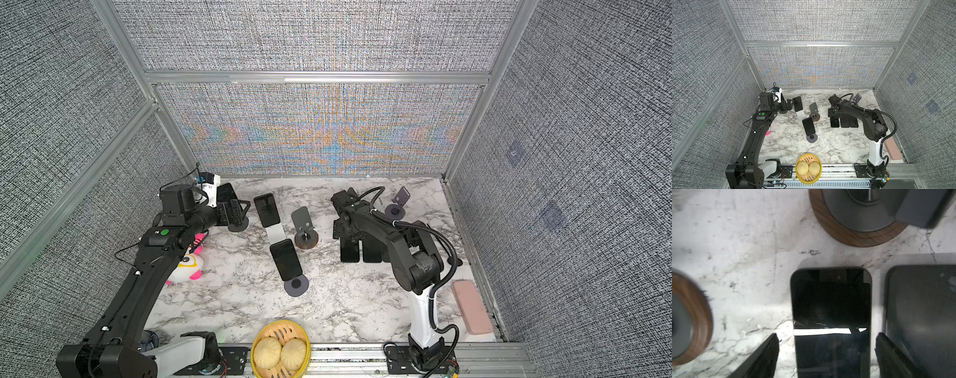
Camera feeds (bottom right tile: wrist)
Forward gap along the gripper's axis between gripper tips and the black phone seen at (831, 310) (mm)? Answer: 25 millimeters along the approach axis.
